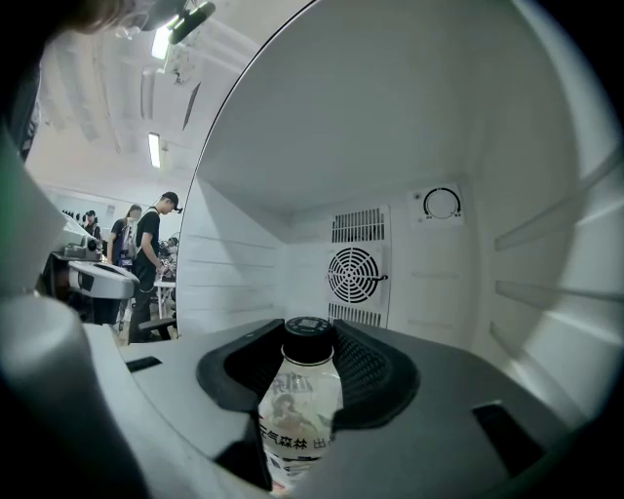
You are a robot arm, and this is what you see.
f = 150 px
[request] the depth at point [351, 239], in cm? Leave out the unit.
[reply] 22.8
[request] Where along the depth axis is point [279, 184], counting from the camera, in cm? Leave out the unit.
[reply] 22.4
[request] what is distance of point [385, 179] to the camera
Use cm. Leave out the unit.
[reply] 17.6
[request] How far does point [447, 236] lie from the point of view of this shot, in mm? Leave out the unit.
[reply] 140
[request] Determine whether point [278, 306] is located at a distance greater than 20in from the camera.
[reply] nope
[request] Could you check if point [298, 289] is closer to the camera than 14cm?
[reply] nope
